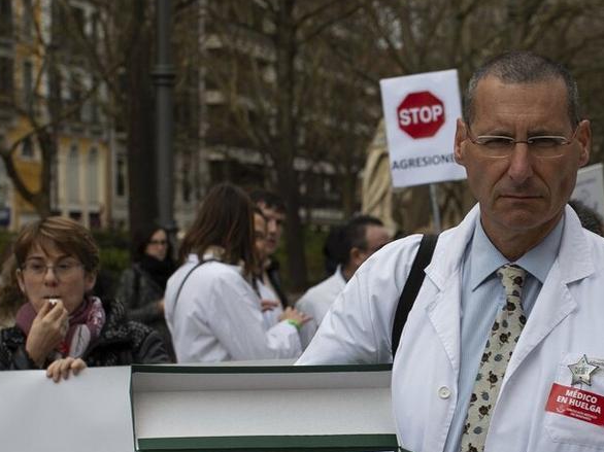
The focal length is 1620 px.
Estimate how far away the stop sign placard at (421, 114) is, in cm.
1015.6
